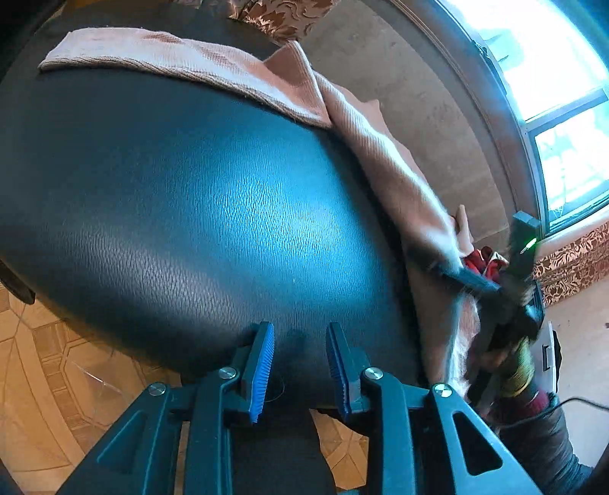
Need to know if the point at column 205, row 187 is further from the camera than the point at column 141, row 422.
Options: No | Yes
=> Yes
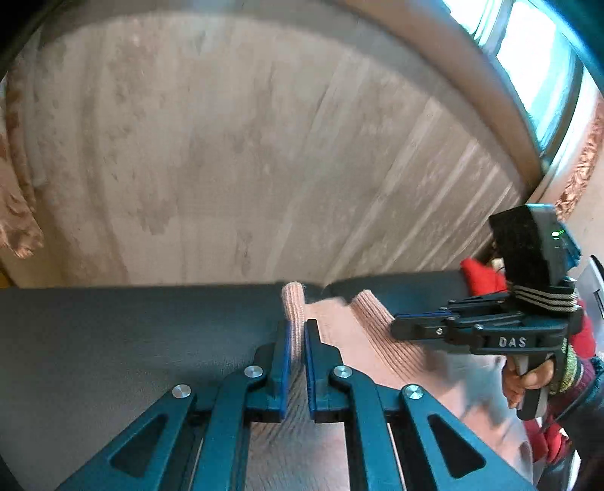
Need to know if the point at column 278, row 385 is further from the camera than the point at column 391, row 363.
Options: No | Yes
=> No
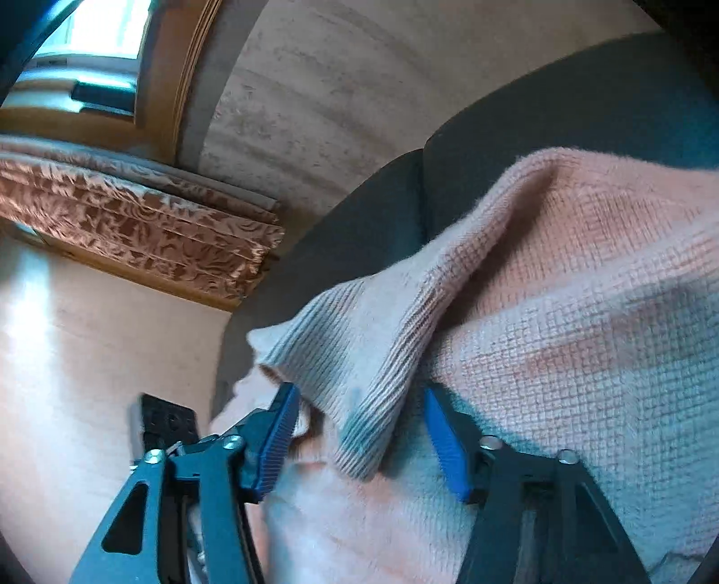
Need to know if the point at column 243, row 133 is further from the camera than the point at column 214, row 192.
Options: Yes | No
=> No
